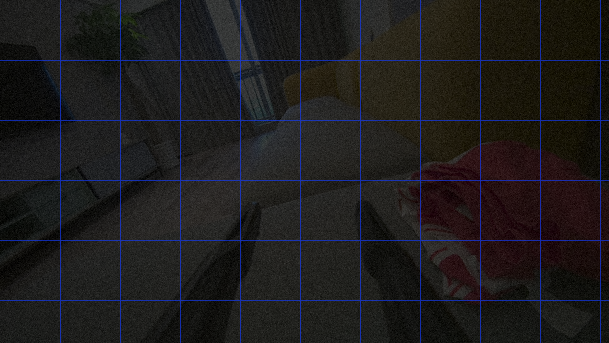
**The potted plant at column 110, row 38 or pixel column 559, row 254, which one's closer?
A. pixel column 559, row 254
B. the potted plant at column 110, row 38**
A

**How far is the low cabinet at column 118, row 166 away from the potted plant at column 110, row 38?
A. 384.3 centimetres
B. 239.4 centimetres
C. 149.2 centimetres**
C

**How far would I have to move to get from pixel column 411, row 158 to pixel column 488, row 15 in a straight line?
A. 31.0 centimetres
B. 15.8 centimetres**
A

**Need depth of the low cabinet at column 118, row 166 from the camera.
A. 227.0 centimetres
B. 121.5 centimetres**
A

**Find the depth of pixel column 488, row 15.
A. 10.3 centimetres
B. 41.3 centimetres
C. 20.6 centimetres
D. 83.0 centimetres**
B

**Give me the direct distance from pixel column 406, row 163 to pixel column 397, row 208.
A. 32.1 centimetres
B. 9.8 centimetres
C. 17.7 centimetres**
A

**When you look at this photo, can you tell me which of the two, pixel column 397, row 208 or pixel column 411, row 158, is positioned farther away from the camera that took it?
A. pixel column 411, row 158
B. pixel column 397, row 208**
A

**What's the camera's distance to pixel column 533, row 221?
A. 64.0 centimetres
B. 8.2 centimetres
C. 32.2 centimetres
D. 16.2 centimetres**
D

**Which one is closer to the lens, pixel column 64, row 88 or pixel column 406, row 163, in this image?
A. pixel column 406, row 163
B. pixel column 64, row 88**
A

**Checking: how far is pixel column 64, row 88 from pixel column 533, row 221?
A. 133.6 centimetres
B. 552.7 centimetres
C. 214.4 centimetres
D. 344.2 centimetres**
D

